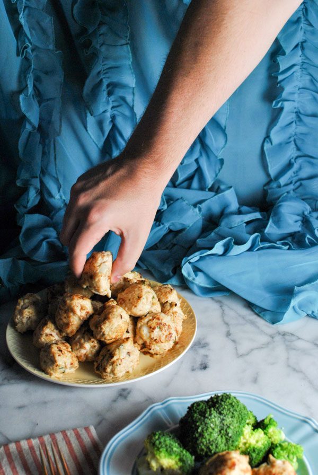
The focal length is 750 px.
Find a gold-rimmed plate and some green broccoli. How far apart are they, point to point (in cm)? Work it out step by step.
Gold-rimmed plate: at (87, 368), depth ≈ 84.8 cm
Green broccoli: at (213, 425), depth ≈ 70.9 cm
Gap across the image ≈ 13.7 cm
Depth gap = 84.8 - 70.9 = 13.9 cm
Total distance = √(gap across the image² + depth gap²) = √(13.7² + 13.9²) = 19.5 cm
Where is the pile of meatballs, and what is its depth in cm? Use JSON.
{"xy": [100, 320], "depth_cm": 83.8}
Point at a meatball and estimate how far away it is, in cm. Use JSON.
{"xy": [117, 359], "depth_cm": 81.6}
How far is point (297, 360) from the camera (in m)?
0.90
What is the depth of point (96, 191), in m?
0.82
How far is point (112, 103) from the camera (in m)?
1.01
